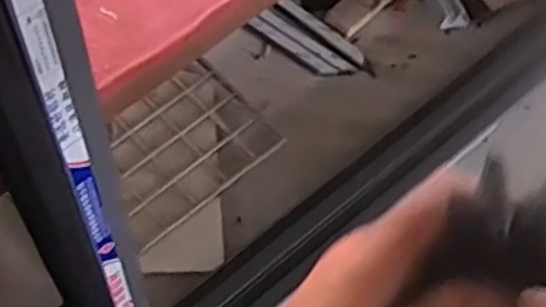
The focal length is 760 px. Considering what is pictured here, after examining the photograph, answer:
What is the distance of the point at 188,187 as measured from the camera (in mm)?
1647

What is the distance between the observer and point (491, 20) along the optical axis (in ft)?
6.66

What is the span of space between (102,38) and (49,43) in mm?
368

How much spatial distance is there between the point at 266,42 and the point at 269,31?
2.9cm

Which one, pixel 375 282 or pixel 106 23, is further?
pixel 106 23

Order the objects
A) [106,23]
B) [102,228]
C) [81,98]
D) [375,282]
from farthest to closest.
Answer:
[106,23] → [102,228] → [81,98] → [375,282]

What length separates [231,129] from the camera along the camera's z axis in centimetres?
173.3

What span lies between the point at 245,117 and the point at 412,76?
450 mm

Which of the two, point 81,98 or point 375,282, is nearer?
point 375,282

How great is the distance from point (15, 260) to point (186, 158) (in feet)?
1.44

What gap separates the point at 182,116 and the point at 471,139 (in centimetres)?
62.4

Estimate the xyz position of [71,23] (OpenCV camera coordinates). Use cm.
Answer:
(-14.6, -9.5, 53.9)

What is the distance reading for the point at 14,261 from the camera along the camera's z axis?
5.052ft

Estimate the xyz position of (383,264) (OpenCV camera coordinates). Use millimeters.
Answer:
(39, 40, 285)

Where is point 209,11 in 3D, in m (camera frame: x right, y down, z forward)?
(-0.079, -0.172, 0.929)

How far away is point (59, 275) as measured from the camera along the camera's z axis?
890 mm

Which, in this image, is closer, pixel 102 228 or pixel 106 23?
pixel 102 228

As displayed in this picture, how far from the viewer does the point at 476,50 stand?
1996 millimetres

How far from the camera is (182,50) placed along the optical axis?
0.93 m

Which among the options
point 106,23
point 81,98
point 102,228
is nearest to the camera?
point 81,98

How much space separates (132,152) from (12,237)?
12.98 inches

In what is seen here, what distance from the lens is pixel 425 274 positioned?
288mm

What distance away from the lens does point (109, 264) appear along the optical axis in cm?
84.3
